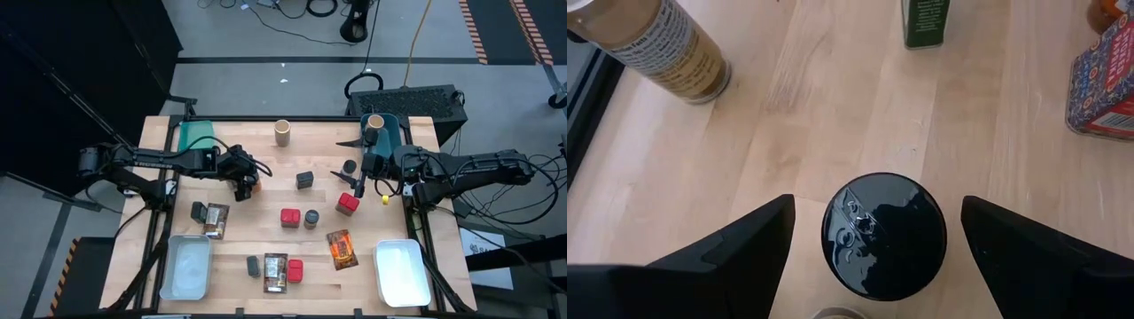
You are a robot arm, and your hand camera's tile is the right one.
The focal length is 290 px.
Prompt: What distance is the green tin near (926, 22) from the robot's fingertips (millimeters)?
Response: 164 millimeters

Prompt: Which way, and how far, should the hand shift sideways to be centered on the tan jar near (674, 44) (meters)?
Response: left: 0.134 meters

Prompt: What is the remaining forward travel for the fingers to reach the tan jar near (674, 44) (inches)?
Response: 4.5 inches

